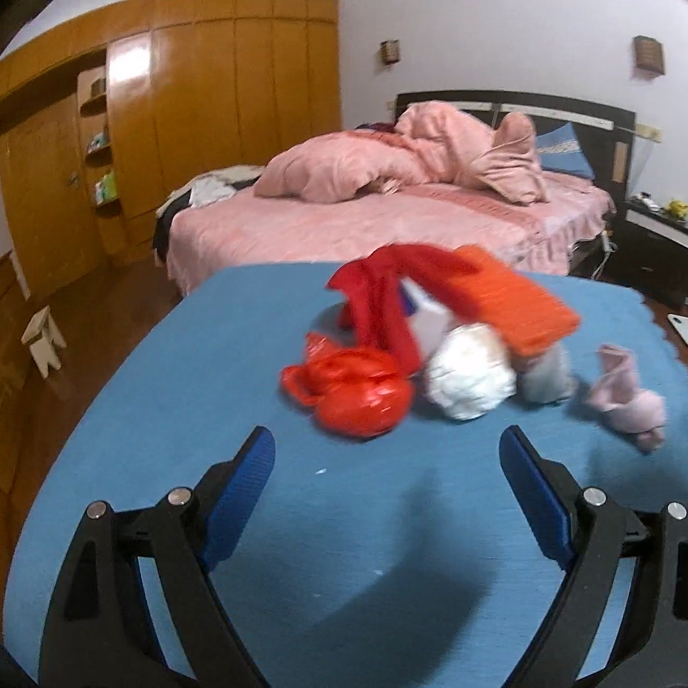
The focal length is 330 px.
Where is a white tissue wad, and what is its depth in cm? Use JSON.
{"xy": [469, 376], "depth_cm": 18.2}
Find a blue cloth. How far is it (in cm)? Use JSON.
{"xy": [389, 560], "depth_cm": 13.6}
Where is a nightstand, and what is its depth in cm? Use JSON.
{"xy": [660, 254], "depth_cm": 119.2}
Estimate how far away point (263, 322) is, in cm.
30.8
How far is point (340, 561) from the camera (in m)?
0.14
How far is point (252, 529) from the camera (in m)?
0.15
